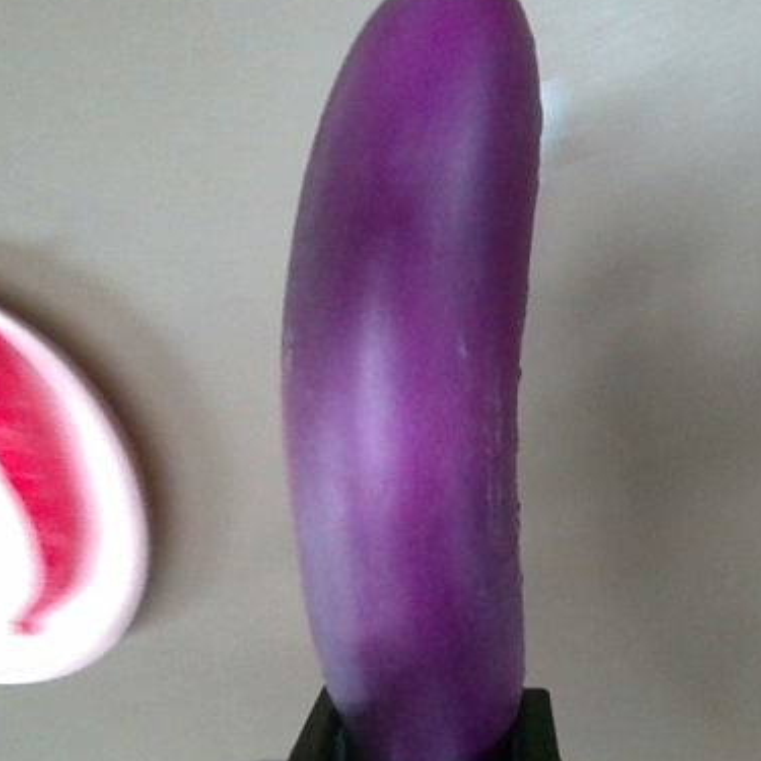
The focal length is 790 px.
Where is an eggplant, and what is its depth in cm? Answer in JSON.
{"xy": [410, 240], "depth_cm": 9.8}
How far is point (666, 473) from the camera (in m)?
0.31
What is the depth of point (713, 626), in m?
0.34
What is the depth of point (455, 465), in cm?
10.4
